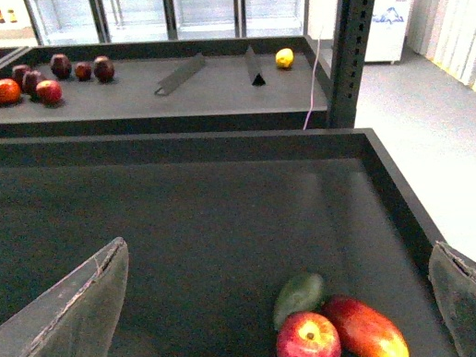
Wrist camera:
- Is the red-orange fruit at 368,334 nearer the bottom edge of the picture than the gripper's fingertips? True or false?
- true
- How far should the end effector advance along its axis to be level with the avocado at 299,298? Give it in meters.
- 0.277 meters
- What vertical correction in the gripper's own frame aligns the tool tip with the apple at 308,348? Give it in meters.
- down by 0.327 meters
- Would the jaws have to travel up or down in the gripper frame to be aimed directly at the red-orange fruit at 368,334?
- down
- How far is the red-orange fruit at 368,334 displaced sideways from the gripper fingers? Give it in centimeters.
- right by 14.3 centimeters
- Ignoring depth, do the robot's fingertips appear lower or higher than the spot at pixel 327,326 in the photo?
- higher
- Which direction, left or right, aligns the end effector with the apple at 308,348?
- right
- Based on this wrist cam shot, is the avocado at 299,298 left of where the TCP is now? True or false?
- false
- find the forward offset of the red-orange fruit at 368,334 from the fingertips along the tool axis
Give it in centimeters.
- 22.1 centimeters
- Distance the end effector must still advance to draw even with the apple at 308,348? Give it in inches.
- 7.6 inches
